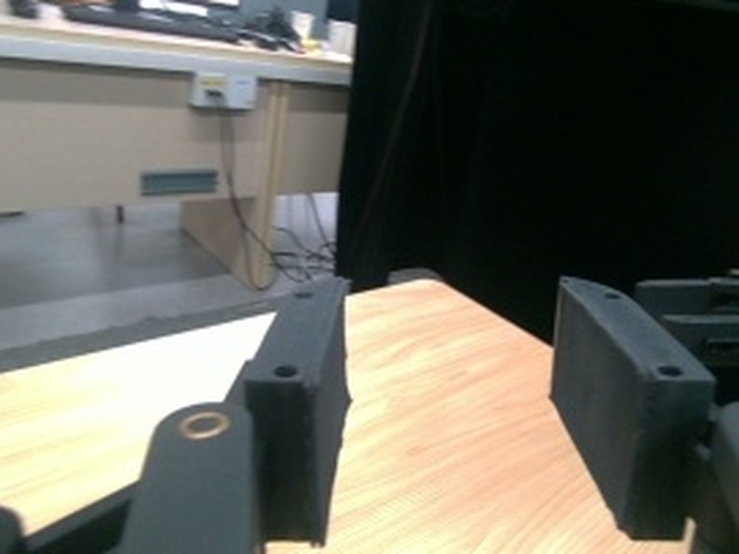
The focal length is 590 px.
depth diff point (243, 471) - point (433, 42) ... -1.37 metres
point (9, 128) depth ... 1.29 metres
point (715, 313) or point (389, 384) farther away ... Point (389, 384)
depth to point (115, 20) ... 1.52 metres
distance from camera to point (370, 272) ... 1.65 metres
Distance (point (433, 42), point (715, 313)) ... 1.26 metres
